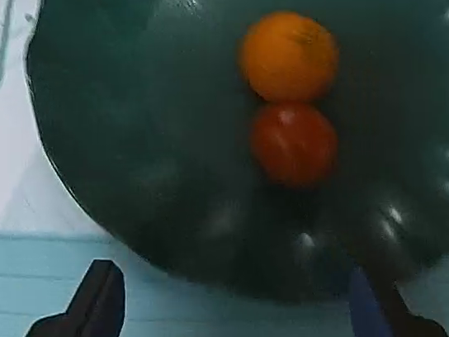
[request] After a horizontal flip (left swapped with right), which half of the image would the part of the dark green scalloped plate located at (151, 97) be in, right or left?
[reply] right
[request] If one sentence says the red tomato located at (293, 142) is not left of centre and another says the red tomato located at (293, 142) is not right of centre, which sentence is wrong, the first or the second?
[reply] the second
